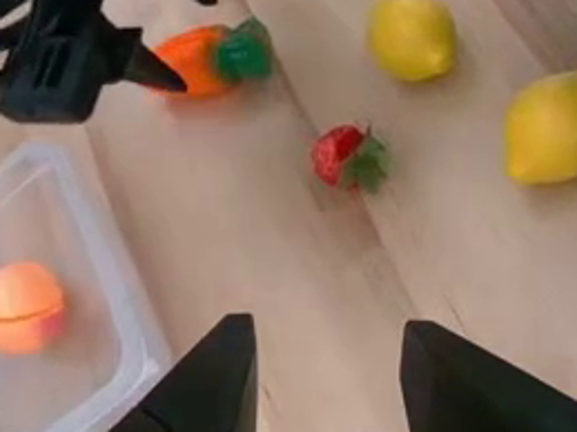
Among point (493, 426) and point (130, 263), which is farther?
point (130, 263)

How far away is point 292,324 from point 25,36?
18.8 centimetres

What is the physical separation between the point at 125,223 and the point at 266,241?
10.2 centimetres

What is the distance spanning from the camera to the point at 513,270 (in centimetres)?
33.2

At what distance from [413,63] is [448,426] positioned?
0.299 metres

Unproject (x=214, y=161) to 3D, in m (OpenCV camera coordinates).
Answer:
(-0.044, -0.032, 0.429)

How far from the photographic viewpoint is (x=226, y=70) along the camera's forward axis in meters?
0.420

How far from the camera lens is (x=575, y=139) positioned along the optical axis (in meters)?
0.309

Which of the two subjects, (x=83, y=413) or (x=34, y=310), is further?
(x=34, y=310)

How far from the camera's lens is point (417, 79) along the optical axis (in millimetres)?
373

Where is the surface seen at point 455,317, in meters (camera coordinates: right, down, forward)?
(0.076, 0.047, 0.335)

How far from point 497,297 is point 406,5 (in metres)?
0.150

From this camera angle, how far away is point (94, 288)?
434mm

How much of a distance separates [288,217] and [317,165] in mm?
40

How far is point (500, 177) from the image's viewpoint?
0.350 m

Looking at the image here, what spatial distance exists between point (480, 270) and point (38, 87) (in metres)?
0.215

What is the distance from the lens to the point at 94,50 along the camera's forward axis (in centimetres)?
31.6

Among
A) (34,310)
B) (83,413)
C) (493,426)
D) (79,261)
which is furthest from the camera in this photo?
(79,261)

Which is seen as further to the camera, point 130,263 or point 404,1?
point 130,263

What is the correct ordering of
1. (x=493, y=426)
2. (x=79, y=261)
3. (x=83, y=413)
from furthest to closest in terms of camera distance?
1. (x=79, y=261)
2. (x=83, y=413)
3. (x=493, y=426)

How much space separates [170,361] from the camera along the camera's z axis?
0.390 meters

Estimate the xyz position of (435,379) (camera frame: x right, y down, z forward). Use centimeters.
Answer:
(1.8, 2.0, 9.0)

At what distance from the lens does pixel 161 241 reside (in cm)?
42.5
